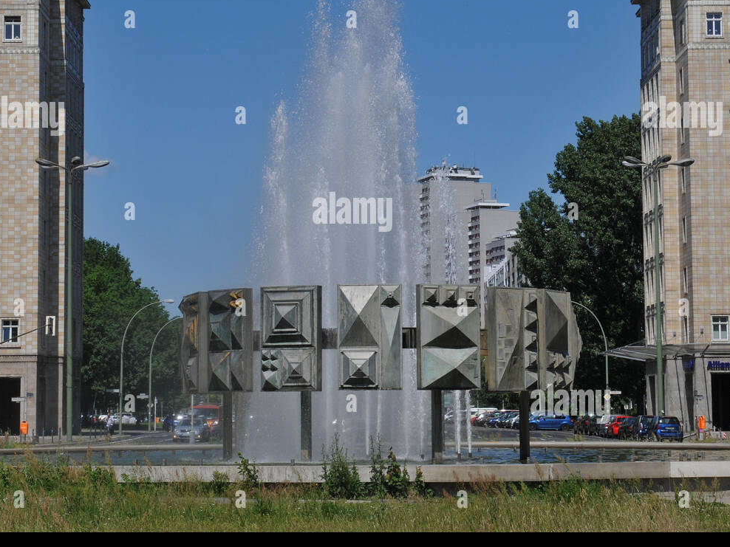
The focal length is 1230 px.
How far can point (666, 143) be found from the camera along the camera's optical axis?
237ft

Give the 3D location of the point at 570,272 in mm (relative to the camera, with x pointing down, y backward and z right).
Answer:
(-99, -79907, 13320)

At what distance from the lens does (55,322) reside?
71085 mm

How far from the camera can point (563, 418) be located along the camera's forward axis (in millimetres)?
74898

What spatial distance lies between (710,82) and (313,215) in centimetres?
3994

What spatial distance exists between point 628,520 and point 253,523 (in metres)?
4.80

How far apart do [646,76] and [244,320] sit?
58.3 m

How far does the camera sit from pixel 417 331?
23337 mm

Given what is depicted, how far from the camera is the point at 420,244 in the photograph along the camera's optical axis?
118 ft

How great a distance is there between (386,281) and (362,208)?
2.29m

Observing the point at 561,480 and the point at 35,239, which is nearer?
the point at 561,480

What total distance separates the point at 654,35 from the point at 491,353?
55.8 metres

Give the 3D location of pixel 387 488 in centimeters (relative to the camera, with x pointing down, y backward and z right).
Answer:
(331, -1899, 35)

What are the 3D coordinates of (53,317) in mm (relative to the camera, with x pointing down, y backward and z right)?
(2380, -66897, -16998)

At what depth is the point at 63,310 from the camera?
241ft

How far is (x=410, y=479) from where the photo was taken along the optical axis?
1933 centimetres

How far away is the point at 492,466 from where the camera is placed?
1983cm

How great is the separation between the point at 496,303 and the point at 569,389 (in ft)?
8.34

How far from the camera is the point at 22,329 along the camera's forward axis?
69.0 meters
